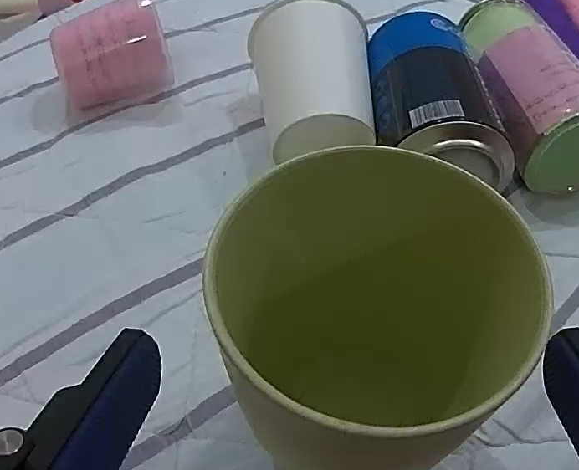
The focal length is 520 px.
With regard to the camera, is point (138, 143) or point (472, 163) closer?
point (472, 163)

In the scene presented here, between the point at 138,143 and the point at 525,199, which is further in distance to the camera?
the point at 138,143

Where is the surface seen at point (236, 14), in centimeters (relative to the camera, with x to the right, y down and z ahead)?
(-4.6, -17.5, 38.7)

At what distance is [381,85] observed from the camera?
25.2 cm

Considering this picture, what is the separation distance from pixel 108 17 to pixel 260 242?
21.5 centimetres

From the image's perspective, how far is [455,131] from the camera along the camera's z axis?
21.2 cm

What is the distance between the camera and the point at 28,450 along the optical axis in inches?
2.90

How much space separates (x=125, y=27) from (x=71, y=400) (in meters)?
0.246

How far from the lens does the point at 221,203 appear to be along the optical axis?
0.256 meters

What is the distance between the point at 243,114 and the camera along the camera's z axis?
304 millimetres

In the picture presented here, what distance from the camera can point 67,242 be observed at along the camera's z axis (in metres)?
0.235

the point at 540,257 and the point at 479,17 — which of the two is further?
the point at 479,17

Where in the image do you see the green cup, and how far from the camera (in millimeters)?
(377, 311), 172 millimeters

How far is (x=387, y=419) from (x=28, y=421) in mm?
139

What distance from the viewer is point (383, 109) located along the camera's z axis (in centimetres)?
24.4

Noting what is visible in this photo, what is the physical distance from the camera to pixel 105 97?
29.4 centimetres

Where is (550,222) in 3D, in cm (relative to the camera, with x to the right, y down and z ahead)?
(13.8, -0.5, 24.9)

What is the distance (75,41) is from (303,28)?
0.134 meters
